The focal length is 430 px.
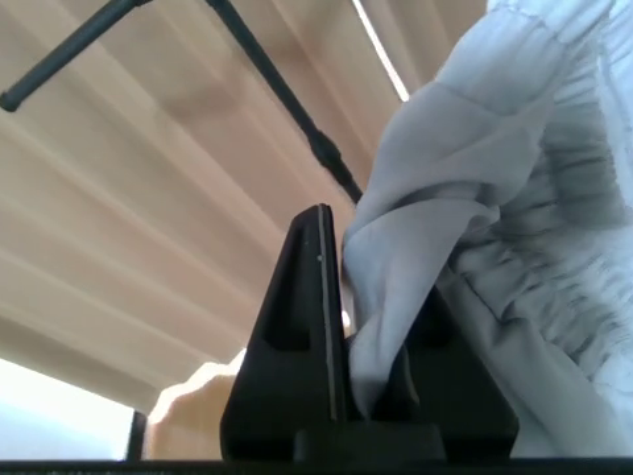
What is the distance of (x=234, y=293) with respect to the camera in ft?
4.258

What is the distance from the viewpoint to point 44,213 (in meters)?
0.976

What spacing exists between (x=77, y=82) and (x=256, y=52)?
0.455 meters

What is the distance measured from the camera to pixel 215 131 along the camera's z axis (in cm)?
89.4

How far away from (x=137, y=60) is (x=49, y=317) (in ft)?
2.933

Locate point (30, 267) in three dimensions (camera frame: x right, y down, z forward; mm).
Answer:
(-739, 77, 1103)

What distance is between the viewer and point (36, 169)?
0.897 m

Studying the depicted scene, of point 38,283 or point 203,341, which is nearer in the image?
point 38,283

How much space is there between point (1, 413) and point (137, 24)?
1.249 meters

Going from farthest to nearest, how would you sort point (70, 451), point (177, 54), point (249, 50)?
point (70, 451) > point (177, 54) > point (249, 50)

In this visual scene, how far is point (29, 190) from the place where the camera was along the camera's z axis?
3.054 ft

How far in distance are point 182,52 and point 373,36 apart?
34.9cm

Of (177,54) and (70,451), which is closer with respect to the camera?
(177,54)

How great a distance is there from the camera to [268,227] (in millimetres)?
1112

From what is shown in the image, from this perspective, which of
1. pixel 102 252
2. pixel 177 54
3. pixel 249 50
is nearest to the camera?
pixel 249 50

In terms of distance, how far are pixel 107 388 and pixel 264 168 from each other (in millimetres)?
1163

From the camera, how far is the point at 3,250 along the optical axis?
3.450ft

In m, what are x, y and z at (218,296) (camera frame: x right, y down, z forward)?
(-0.294, 0.177, 1.298)

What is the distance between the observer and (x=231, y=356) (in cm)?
157.9

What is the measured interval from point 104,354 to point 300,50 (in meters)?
1.218

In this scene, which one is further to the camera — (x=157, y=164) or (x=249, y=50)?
(x=157, y=164)

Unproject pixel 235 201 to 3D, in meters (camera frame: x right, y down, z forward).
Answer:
(-0.194, -0.087, 1.038)

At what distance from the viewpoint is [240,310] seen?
137.2 centimetres
